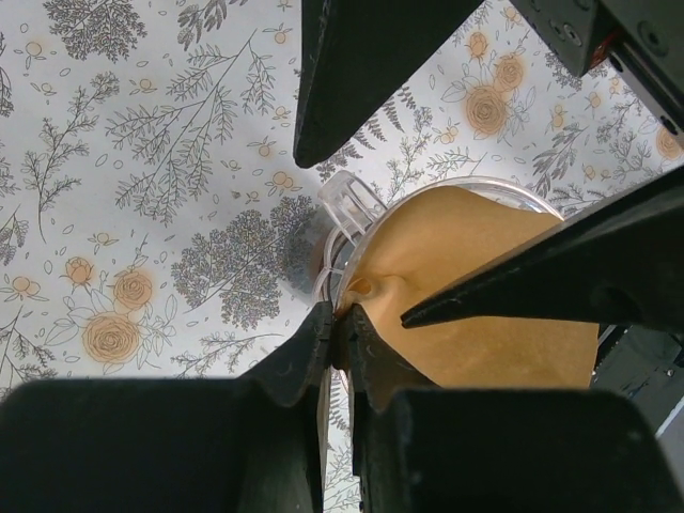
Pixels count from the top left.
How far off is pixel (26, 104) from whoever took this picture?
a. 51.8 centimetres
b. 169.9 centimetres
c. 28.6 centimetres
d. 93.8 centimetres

c.

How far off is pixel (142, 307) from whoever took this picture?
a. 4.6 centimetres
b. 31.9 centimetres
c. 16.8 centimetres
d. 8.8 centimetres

b.

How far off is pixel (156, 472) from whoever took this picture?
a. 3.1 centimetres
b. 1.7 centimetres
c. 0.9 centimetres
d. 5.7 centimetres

a.

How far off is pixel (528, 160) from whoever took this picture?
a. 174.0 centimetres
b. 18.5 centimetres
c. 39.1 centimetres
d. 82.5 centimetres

c.

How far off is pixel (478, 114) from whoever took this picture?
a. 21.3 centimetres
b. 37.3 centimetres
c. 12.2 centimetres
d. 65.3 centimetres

b.

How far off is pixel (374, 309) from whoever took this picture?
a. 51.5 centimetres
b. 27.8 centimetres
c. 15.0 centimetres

c.

